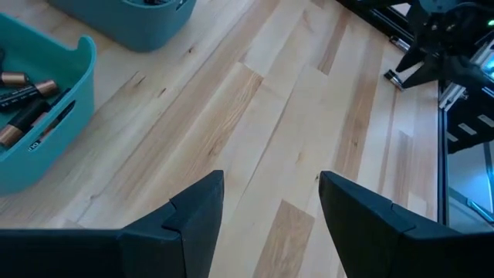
How much approach distance remains between the fingertips and the teal bin seen at (38, 57) in centimetres? Just the number.
=> 15.0
My hand camera: how far up or down to the copper-topped battery seen at (12, 79) from my aim in centimetres?
=> 3.1 up
What lateral offset do the fingertips have to make up to be aligned with the copper-topped battery seen at (12, 79) in centimetres?
=> 22.5 left
Move the end effector until it points at the teal bin seen at (38, 57) — how far in each direction, sideways and vertical in centimetres?
=> 21.0 left and 5.1 up
Distance the end effector must still advance to draw level with the copper-topped battery seen at (12, 79) in centimetres? Just the number.
=> 13.3
